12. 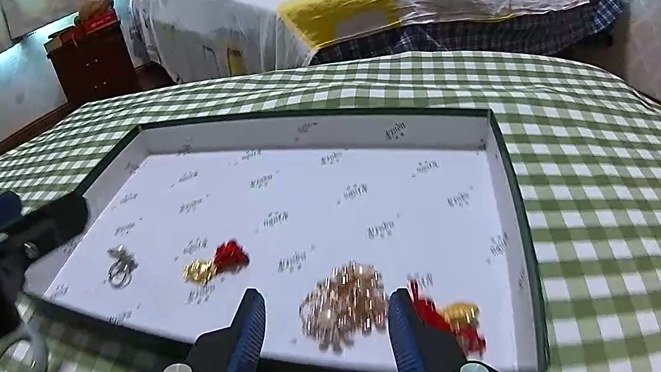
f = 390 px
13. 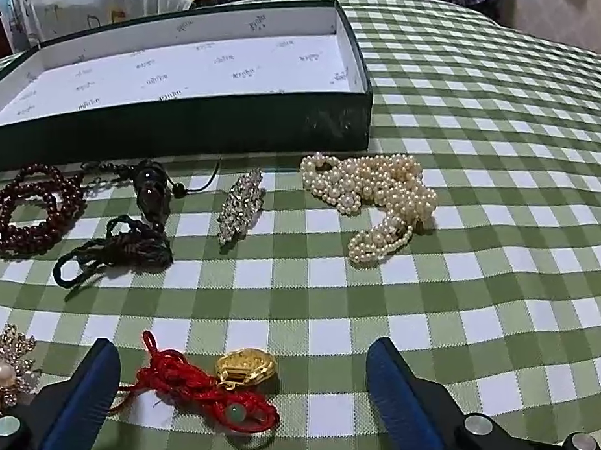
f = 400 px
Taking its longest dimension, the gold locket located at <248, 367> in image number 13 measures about 2.0 centimeters.
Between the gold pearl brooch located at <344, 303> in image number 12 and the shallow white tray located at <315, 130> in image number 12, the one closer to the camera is the gold pearl brooch.
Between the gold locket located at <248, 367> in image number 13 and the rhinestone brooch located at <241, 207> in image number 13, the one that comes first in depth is the gold locket.
